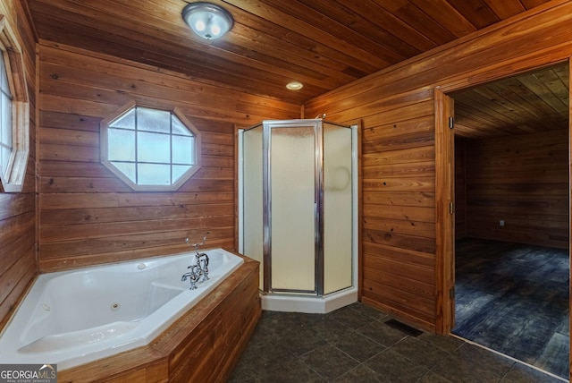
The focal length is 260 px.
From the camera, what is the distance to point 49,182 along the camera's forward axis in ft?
6.57

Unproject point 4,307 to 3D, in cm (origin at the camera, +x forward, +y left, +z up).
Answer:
(127, 135, -55)

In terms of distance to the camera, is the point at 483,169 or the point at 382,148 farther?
the point at 483,169

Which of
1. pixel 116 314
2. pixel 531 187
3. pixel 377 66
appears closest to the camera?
pixel 116 314

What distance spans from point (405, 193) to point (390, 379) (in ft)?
4.54

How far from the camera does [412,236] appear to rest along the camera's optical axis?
2.26 m

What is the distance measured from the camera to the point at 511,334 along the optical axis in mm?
2084

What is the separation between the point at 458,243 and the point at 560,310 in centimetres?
318

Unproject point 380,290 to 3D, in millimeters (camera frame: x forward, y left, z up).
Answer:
(2533, -904, -947)

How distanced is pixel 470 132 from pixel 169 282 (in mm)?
5939

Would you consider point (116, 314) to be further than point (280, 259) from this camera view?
No

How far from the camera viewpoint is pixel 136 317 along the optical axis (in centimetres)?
207

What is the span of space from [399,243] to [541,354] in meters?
1.13

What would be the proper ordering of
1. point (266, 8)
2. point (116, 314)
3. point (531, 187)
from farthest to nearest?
point (531, 187), point (116, 314), point (266, 8)

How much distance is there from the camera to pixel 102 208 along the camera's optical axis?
2195 mm

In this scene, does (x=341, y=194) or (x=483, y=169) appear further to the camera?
(x=483, y=169)

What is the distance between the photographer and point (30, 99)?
1.76 meters

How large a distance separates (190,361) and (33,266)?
1.51 meters

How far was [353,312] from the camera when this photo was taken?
2.47 m

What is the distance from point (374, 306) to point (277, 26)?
253 centimetres

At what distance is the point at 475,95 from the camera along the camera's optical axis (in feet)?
10.2

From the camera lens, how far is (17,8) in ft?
4.79

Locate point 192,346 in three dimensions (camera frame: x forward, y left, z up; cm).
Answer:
(122, 43, -72)
